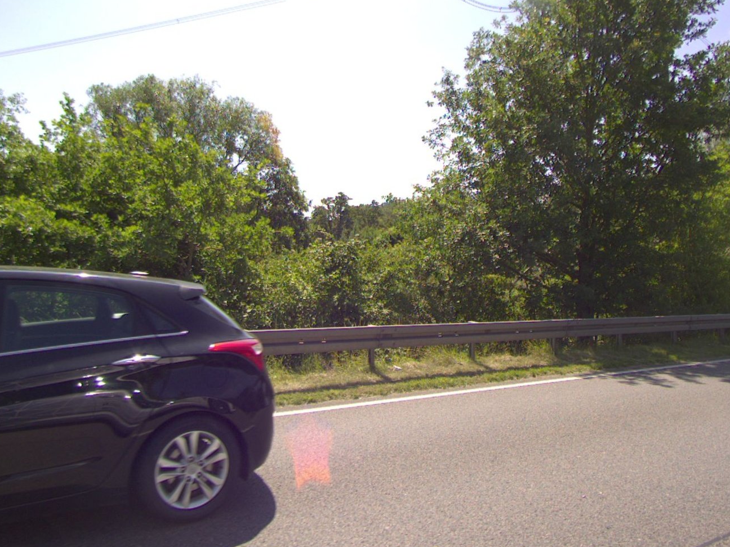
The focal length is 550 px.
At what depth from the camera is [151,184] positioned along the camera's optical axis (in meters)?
10.6

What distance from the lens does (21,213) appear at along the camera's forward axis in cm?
887

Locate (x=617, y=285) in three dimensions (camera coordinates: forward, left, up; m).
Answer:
(14.04, -6.11, -0.27)

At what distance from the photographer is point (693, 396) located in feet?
23.7

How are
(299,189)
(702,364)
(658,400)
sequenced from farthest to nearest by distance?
1. (299,189)
2. (702,364)
3. (658,400)

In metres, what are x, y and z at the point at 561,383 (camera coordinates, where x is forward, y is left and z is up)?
(7.85, -2.68, -1.45)

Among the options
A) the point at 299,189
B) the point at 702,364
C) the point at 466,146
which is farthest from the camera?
the point at 299,189

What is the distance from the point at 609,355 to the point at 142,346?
900cm

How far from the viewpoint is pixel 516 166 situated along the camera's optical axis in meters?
14.6

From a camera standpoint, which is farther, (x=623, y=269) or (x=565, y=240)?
(x=623, y=269)

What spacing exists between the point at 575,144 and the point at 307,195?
22.1 meters

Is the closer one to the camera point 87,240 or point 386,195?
point 87,240

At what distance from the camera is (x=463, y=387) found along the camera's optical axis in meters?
7.23

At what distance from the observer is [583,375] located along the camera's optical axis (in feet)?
27.6

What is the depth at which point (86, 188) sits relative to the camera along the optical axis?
1044 cm

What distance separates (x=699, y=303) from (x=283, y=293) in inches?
601

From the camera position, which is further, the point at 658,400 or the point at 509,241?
the point at 509,241

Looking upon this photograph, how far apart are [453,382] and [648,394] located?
239cm

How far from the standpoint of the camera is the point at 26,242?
31.1 feet

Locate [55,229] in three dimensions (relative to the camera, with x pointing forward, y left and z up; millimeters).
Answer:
(8424, 4901, 663)

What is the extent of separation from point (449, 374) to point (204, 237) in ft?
15.6

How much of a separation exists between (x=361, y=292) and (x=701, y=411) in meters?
6.14

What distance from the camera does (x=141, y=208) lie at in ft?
36.3
